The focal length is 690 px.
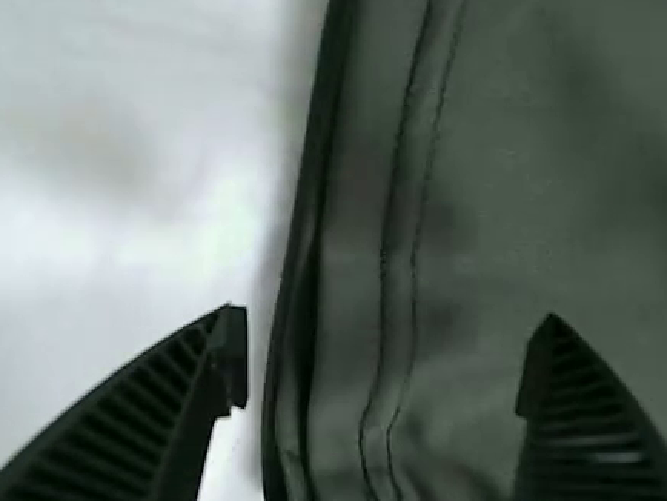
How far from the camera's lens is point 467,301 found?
141 mm

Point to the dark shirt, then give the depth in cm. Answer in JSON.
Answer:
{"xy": [527, 89], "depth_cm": 12.4}

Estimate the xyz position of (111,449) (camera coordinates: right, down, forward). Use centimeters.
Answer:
(-3.0, 2.6, 9.2)

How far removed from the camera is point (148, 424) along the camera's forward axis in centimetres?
9.7

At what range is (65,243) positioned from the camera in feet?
0.440

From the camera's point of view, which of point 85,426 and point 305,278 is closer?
point 85,426

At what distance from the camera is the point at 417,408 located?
0.492 ft

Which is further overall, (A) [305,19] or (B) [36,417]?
(B) [36,417]

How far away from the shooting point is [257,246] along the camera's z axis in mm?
137

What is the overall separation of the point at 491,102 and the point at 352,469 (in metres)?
0.084

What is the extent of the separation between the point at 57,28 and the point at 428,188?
0.072 metres

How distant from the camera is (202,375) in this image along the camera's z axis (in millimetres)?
110

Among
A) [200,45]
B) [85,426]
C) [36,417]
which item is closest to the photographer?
[85,426]

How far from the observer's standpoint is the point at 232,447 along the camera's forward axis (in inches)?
6.22

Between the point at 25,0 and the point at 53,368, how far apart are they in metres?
0.076

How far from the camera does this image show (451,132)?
12.6 centimetres

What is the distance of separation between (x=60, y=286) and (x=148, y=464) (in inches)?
2.37

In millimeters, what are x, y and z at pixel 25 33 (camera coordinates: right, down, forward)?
(-54, -38, 117)
